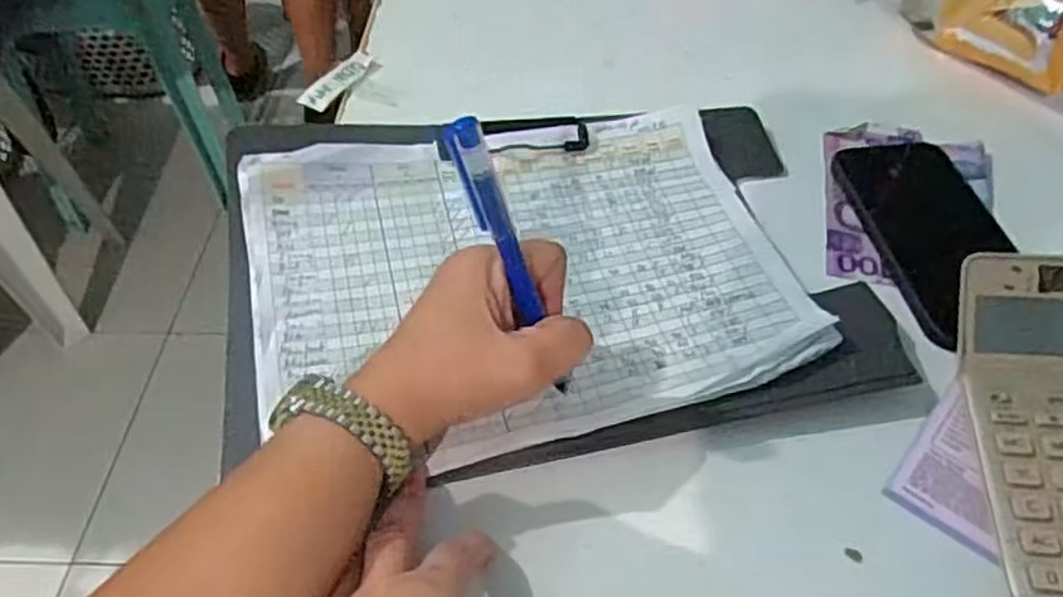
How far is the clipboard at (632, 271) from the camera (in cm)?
44.1
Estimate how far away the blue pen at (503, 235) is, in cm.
35.0
